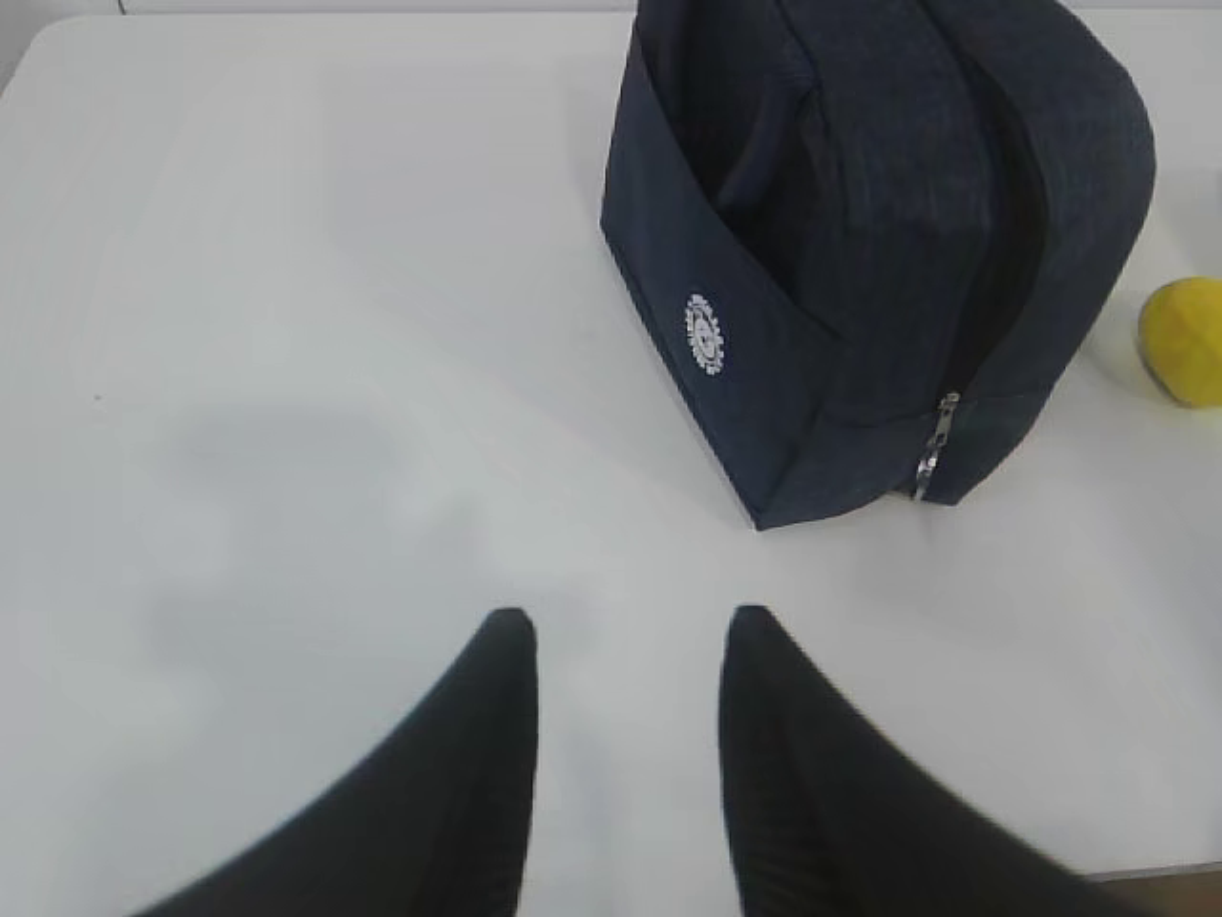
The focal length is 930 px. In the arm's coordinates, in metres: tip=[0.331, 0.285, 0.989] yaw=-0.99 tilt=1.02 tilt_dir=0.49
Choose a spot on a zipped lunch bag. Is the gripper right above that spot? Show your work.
Zipped lunch bag: pixel (860, 230)
Spot straight below the gripper: below the picture
Offset right in the picture ≈ 0.072 m
Offset up in the picture ≈ 0.155 m
Picture right, in the arm's axes = (cos(yaw), sin(yaw)) = (cos(-0.99), sin(-0.99)) = (0.549, -0.836)
Picture up, in the arm's axes = (-sin(yaw), cos(yaw)) = (0.836, 0.549)
Move = offset right · picture right + offset up · picture up = 0.072 · (0.549, -0.836) + 0.155 · (0.836, 0.549) = (0.169, 0.025) m
New position = tip + move = (0.331, 0.285) + (0.169, 0.025) = (0.500, 0.310) m
Length of the move = √(0.169² + 0.025²) = 0.171 m
Lined up (within 0.02 m)? 0.171 ≥ 0.02, so no
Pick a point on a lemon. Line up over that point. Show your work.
Lemon: pixel (1184, 342)
Spot straight below the gripper: below the picture
Offset right in the picture ≈ 0.266 m
Offset up in the picture ≈ 0.234 m
Picture right, in the arm's axes = (cos(yaw), sin(yaw)) = (cos(-0.99), sin(-0.99)) = (0.549, -0.836)
Picture up, in the arm's axes = (-sin(yaw), cos(yaw)) = (0.836, 0.549)
Move = offset right · picture right + offset up · picture up = 0.266 · (0.549, -0.836) + 0.234 · (0.836, 0.549) = (0.342, -0.094) m
New position = tip + move = (0.331, 0.285) + (0.342, -0.094) = (0.673, 0.191) m
Length of the move = √(0.342² + (-0.094)²) = 0.355 m
Lined up to begin with (within 0.02 m)? 0.355 ≥ 0.02, so no
